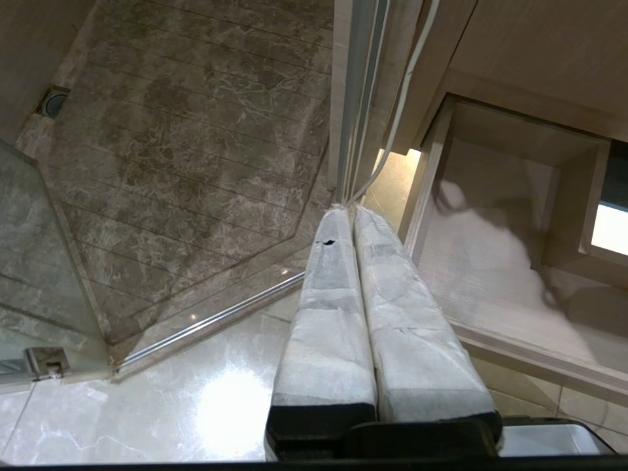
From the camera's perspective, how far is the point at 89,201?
0.998m

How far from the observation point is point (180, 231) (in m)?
0.976

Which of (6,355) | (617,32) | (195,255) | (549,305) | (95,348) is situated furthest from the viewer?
(195,255)

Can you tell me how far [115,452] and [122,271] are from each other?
1.242 feet

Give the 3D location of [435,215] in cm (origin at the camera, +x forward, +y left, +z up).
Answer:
(76.1, -21.5, 3.6)

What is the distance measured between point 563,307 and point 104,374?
2.839 ft

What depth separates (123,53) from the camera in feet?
3.632

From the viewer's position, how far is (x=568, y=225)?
0.695m

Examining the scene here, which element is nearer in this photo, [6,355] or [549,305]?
[6,355]

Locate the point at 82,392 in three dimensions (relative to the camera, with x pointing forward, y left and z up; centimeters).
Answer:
(90.4, 49.5, -33.6)

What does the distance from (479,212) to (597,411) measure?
55.1 cm

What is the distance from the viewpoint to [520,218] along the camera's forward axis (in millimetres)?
765

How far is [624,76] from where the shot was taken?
512 mm

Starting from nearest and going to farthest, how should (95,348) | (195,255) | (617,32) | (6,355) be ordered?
(617,32), (6,355), (95,348), (195,255)

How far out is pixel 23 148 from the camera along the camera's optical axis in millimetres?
1034

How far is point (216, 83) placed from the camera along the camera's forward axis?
3.538 ft

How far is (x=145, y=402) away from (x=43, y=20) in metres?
0.923

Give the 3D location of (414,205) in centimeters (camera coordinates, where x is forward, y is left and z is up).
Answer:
(64.9, -15.1, 4.6)

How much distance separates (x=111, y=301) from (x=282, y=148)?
1.723 feet

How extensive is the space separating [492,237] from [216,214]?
59.0 cm

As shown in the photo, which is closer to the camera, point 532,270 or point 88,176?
point 532,270

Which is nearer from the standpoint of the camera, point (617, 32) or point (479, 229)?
point (617, 32)

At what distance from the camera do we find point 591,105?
22.47 inches
